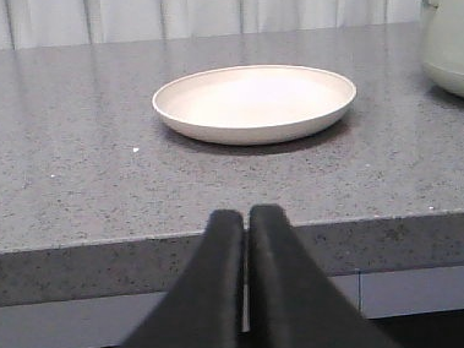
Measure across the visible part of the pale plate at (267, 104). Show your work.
Actual size ≈ 18.8 cm
Edge pixels: (153, 104), (349, 104)
Apparent size = 349 − 153 = 196 px
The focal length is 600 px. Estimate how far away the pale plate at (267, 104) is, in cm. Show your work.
Depth = focal length × actual size / apparent size = 600 × 18.8 / 196 = 57.6 cm
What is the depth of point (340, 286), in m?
0.42
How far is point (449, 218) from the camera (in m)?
0.41
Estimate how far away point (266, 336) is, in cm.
8.4
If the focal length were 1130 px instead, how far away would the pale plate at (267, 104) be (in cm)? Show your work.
Depth = focal length × actual size / apparent size = 1130 × 18.8 / 196 = 108.4 cm
